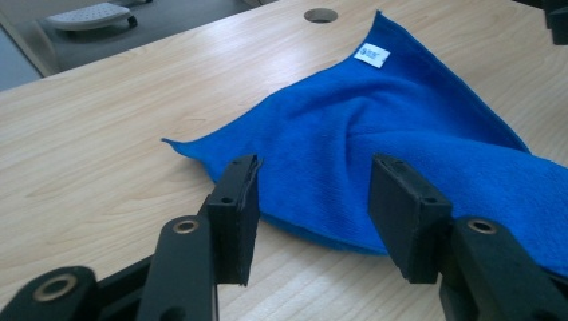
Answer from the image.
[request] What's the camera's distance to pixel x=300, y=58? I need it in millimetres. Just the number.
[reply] 350
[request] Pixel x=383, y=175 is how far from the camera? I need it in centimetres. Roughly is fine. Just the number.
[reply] 9
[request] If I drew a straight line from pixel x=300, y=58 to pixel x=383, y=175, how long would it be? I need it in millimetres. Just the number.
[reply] 289
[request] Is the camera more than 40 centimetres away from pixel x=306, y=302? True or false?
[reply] false
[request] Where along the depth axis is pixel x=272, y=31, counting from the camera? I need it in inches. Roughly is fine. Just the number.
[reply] 16
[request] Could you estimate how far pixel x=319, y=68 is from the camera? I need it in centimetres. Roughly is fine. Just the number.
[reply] 33
